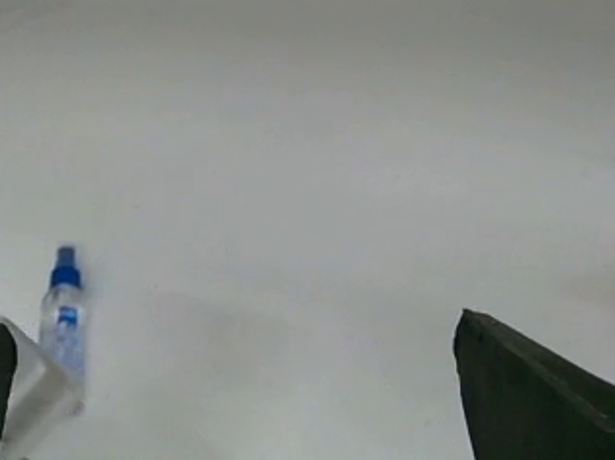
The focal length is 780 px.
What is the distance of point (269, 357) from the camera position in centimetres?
48.7

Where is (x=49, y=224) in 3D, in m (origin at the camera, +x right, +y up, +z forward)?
(-0.208, 0.005, 0.613)

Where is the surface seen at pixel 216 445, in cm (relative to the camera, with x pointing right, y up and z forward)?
(-5.5, -13.0, 46.3)

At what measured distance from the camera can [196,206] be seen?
1.888 ft

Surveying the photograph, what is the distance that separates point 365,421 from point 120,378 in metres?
0.171

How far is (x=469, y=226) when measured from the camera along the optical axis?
0.496 metres

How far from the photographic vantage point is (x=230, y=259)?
539 millimetres

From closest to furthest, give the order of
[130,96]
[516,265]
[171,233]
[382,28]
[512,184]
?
[516,265]
[512,184]
[171,233]
[382,28]
[130,96]

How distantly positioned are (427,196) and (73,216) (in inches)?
11.09

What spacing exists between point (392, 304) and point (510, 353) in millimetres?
362

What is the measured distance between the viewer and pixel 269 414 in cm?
46.5

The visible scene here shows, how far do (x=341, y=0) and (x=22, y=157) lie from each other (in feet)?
1.014

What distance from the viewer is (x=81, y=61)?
72.2 centimetres

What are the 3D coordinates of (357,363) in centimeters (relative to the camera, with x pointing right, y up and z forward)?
(2.9, -8.0, 46.6)

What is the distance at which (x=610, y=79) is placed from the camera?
1.730 ft

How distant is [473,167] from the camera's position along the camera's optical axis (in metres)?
0.521

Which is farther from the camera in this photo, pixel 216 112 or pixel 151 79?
pixel 151 79

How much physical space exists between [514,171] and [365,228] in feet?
0.336

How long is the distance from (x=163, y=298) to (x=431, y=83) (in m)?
0.249

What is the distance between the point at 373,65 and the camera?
603mm

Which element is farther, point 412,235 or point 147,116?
point 147,116

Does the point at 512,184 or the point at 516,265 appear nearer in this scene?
the point at 516,265

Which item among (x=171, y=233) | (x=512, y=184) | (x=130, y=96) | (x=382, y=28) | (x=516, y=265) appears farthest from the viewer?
(x=130, y=96)
